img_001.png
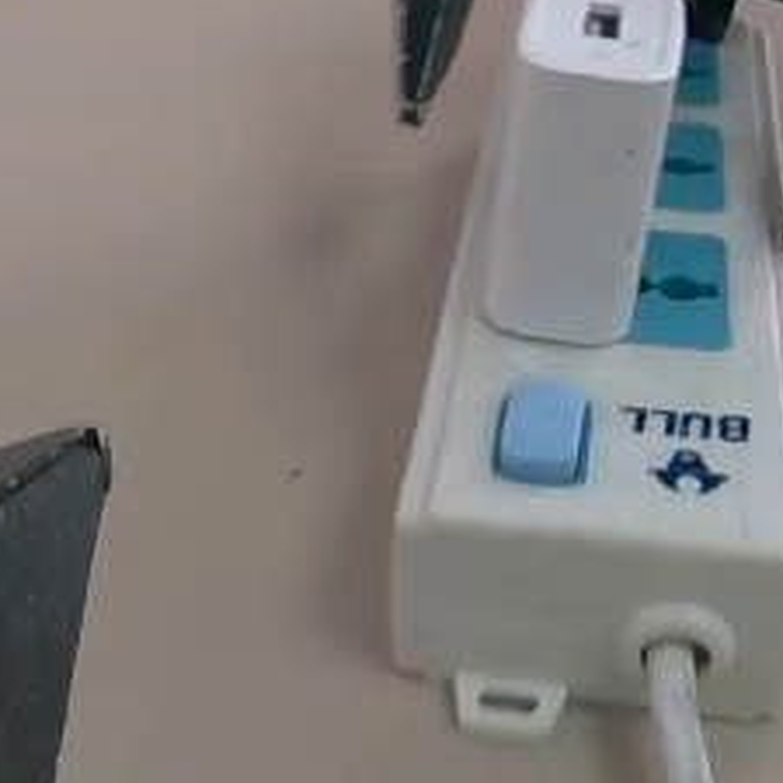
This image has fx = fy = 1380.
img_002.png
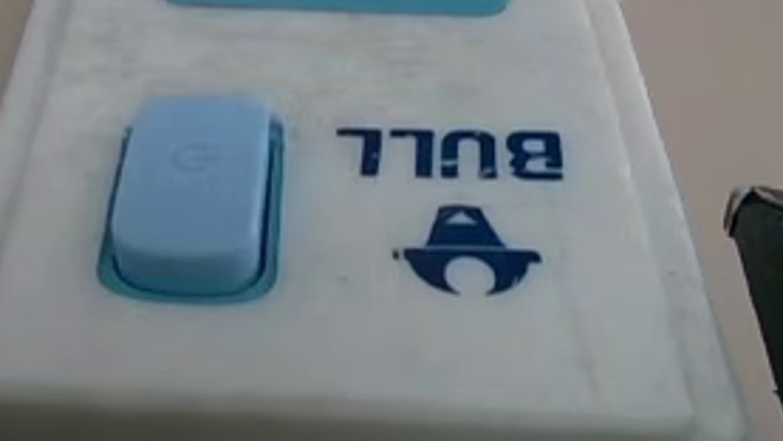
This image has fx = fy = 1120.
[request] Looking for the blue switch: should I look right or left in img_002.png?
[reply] left
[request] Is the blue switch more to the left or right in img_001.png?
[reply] right
